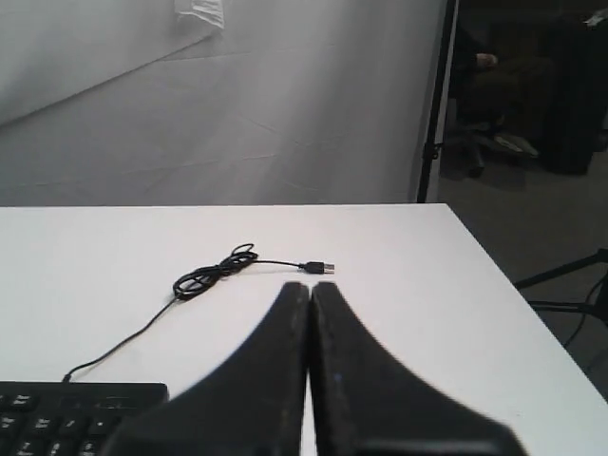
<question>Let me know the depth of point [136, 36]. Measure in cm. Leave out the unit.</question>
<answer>100.7</answer>
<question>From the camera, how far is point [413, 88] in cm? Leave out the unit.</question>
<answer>108.1</answer>
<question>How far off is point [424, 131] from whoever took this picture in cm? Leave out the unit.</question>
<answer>112.7</answer>
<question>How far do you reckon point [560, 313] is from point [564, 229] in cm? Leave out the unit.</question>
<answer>68.8</answer>
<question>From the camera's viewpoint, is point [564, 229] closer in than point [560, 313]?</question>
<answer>no</answer>
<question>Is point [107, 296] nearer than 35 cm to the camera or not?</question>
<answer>no</answer>
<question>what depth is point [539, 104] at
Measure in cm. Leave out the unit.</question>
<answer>268.2</answer>
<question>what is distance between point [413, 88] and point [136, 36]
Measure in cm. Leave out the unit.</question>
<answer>62.1</answer>
